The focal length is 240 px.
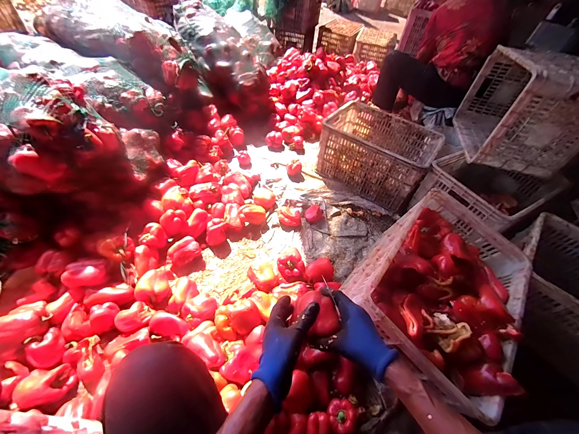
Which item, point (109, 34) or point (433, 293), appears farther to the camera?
point (109, 34)

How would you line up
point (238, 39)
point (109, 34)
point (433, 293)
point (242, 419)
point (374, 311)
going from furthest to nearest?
point (238, 39), point (109, 34), point (433, 293), point (374, 311), point (242, 419)

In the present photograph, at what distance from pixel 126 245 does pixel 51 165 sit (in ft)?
1.071

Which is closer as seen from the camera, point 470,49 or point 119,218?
point 119,218

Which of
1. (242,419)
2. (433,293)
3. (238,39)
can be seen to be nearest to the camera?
(242,419)

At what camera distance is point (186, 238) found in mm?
927

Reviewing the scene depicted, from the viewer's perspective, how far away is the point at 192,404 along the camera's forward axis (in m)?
0.335

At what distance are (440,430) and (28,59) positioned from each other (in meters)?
1.725

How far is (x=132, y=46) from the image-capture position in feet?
3.599

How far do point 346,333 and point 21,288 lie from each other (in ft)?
3.440

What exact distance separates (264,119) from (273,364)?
150.5cm

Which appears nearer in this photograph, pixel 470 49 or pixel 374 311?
pixel 374 311

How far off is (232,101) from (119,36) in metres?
0.580

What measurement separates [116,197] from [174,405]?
2.904ft

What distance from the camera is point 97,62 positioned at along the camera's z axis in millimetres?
1028

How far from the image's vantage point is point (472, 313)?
0.611 meters

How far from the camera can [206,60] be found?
4.776 feet

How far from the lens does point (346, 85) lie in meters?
2.025

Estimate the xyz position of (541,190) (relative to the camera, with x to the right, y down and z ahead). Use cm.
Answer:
(117.6, -12.2, 113.3)

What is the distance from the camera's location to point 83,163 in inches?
32.24

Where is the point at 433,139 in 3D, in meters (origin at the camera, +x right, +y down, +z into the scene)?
(0.747, -0.404, 1.262)

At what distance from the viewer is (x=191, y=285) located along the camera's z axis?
833 mm

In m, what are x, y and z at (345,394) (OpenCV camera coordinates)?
(0.159, 0.503, 0.690)
